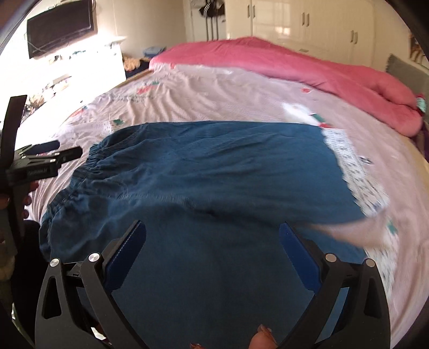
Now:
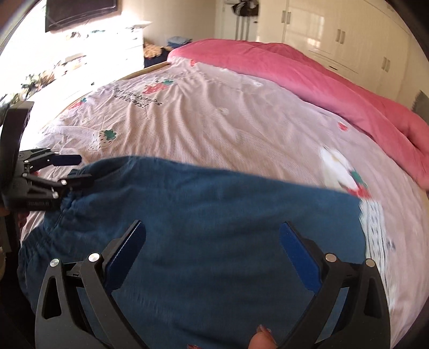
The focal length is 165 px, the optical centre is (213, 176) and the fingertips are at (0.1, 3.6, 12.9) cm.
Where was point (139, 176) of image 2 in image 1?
[149, 133]
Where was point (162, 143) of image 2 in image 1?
[162, 118]
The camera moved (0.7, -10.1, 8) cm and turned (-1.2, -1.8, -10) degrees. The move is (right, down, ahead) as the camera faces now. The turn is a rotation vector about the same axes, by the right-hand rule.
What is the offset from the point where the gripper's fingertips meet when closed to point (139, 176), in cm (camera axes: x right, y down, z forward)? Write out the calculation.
In image 1: (149, 133)
Lens distortion: too large to triangulate
Depth ≈ 19.9 cm
Right of the camera ≈ -9.6 cm
Down from the camera ≈ 0.0 cm
Offset = (right, down, depth) − fingertips = (-9.6, 0.0, 19.9) − (0.1, 3.6, 12.9) = (-9.7, -3.6, 7.0) cm
Between the fingers? no
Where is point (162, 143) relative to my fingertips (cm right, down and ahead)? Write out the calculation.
In image 1: (162, 118)
Lens distortion: too large to triangulate
Depth ≈ 26.8 cm
Right of the camera ≈ -8.7 cm
Down from the camera ≈ -5.7 cm
Offset = (right, down, depth) − fingertips = (-8.7, -5.7, 26.8) − (0.1, 3.6, 12.9) = (-8.8, -9.3, 13.9) cm
Between the fingers? no
